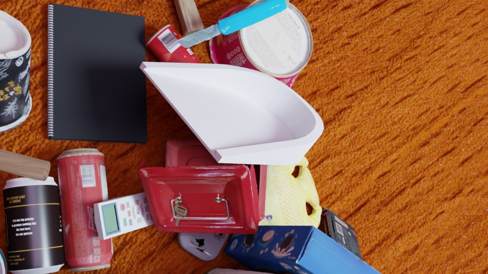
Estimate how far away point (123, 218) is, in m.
0.69
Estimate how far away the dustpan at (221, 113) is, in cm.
68.5
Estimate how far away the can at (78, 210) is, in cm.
68.5
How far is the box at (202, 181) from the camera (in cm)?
71.4
